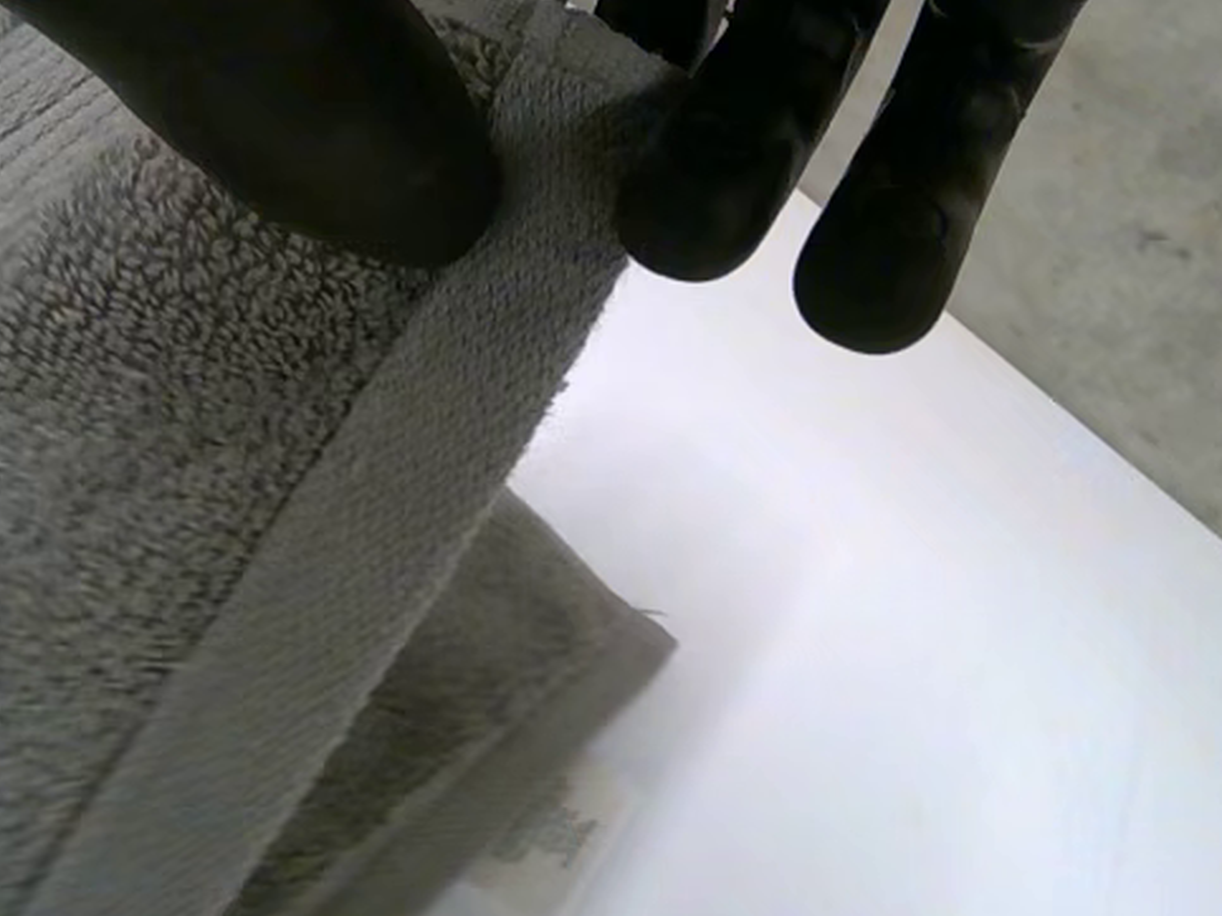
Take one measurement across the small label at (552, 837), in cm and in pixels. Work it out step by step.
Real span ≈ 2.0 cm
Edges: (527, 813), (589, 872)
Span in pixels = √((589 − 527)² + (872 − 813)²) = 86 px
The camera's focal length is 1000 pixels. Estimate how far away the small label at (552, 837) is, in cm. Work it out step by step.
Distance from the camera = focal length × real span / span in pixels = 1000 × 2.0 / 86 = 23.3 cm
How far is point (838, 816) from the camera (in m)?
0.28
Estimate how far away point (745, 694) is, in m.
0.30
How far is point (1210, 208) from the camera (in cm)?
53.9
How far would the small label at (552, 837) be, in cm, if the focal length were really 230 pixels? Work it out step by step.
Distance from the camera = focal length × real span / span in pixels = 230 × 2.0 / 86 = 5.3 cm
